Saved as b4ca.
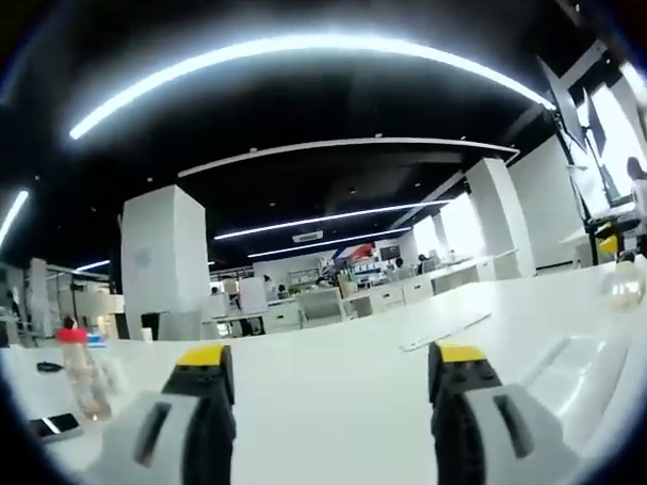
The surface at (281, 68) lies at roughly 5.5 feet from the camera.
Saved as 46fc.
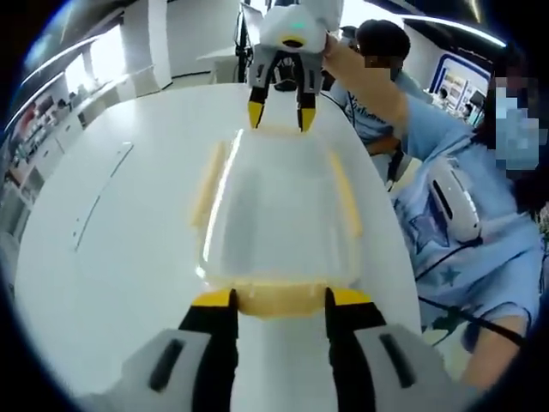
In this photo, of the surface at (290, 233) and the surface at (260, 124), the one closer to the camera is the surface at (290, 233).
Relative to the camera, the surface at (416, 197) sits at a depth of 1.0 feet.
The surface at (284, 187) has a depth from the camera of 0.9 feet.
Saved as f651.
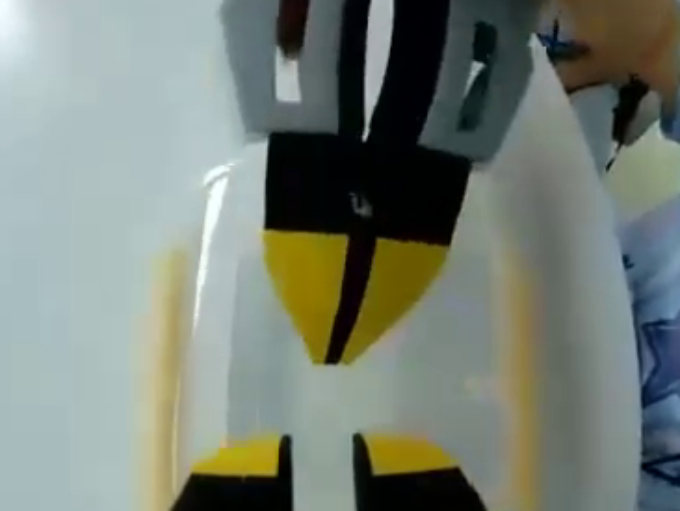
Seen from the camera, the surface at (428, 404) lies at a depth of 0.7 feet.
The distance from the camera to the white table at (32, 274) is 0.7 feet.
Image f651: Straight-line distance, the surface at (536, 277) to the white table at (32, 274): 1.2 feet.
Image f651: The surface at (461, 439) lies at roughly 0.6 feet from the camera.
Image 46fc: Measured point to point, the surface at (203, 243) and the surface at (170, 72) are 16.0 feet apart.
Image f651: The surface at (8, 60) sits 1.1 feet from the camera.
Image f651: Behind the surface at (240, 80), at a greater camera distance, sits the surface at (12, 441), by 0.3 feet.
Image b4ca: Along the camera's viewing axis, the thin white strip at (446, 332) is 1.6 feet out.
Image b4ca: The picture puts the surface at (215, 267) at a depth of 17.5 feet.
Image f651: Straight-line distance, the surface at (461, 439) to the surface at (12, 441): 1.0 feet.
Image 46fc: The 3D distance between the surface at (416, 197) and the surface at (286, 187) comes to 0.9 feet.
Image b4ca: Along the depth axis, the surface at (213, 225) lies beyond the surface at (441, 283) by 2.7 feet.
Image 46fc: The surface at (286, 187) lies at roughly 0.9 feet from the camera.
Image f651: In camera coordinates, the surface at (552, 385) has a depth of 0.7 feet.
